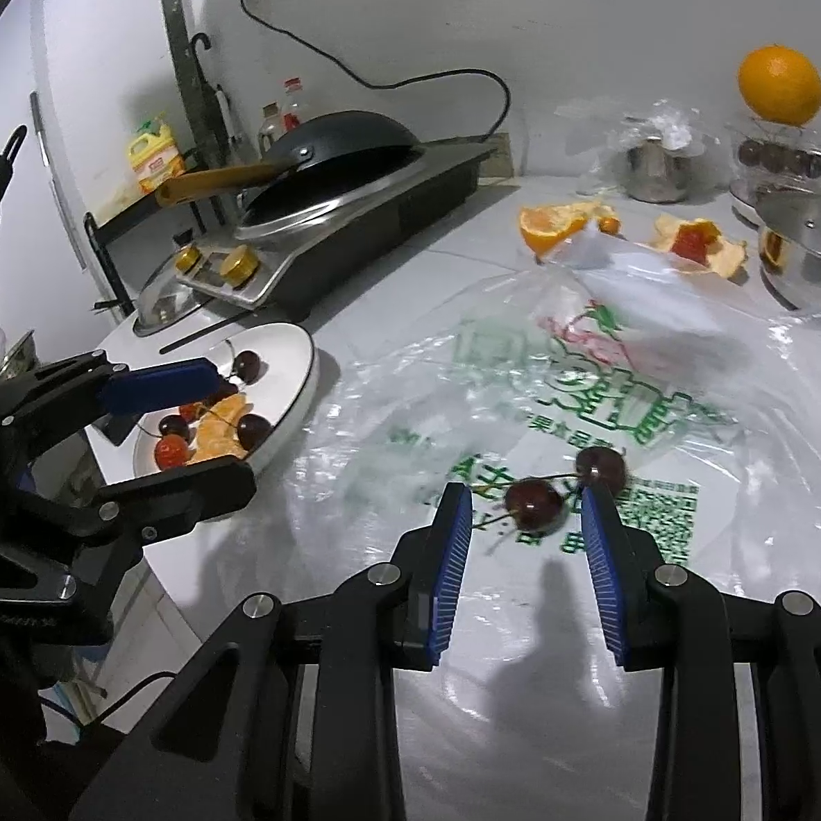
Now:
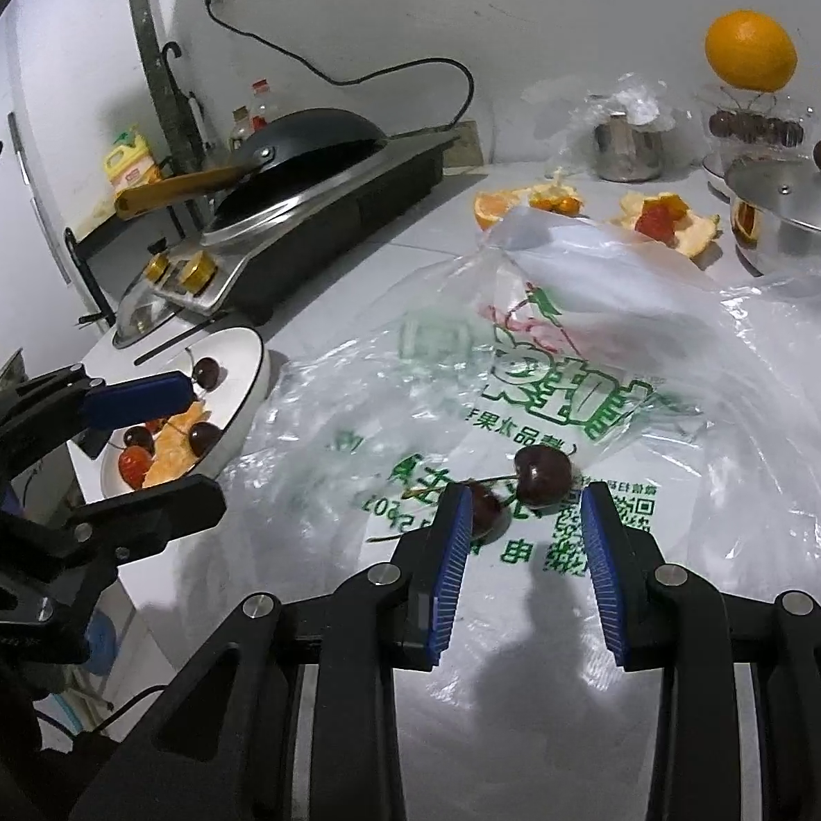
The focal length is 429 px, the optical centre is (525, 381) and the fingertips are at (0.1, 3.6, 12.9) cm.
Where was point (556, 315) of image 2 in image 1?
[617, 330]
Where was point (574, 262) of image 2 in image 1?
[635, 284]
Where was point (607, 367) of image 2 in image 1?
[652, 379]
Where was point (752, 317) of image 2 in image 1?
[795, 342]
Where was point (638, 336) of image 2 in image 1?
[687, 353]
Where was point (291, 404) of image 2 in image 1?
[351, 401]
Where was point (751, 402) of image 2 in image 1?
[784, 414]
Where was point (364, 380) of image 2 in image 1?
[421, 381]
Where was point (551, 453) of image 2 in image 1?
[609, 454]
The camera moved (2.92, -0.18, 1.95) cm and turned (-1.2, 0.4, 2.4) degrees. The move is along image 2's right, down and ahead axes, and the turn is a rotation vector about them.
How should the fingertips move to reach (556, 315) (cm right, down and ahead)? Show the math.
In image 1: (617, 330)
Lens distortion: small
With the camera's turn undone = (617, 330) rotated by (1.2, -0.4, -2.4) degrees = (612, 317)
Shift in x = 612 - 556 = 56 px
Pixels from centre = 612 - 525 = 87 px
Depth = (focal length * move right - pixels from centre * move ahead) / shift = (429 * 2.92 - 87 * 1.95) / 56 = (1252.68 - 169.65) / 56 = 1083.03 / 56 = 19.3 cm
Right of the camera = (x - centre x) * depth / focal length = (556 - 525) * 19.3 / 429 = 1.4 cm
Down from the camera = (y - centre y) * depth / focal length = (315 - 381) * 19.3 / 429 = -3.0 cm
From the fingertips = (right, down, depth) - fingertips = (1.4, -3.0, 19.3) - (0.1, 3.6, 12.9) = (1.3, -6.6, 6.4) cm
If I closed now, would that point be between the fingertips? no
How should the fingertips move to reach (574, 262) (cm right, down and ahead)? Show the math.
In image 1: (635, 284)
Lens distortion: small
With the camera's turn undone = (635, 284) rotated by (1.2, -0.4, -2.4) degrees = (628, 270)
Shift in x = 628 - 574 = 54 px
Pixels from centre = 628 - 525 = 103 px
Depth = (focal length * move right - pixels from centre * move ahead) / shift = (429 * 2.92 - 103 * 1.95) / 54 = (1252.68 - 200.85) / 54 = 1051.83 / 54 = 19.5 cm
Right of the camera ≈ 2.3 cm
Down from the camera ≈ -5.6 cm
From the fingertips = (right, down, depth) - fingertips = (2.3, -5.6, 19.5) - (0.1, 3.6, 12.9) = (2.2, -9.2, 6.6) cm
If I closed now, would that point be between the fingertips? no
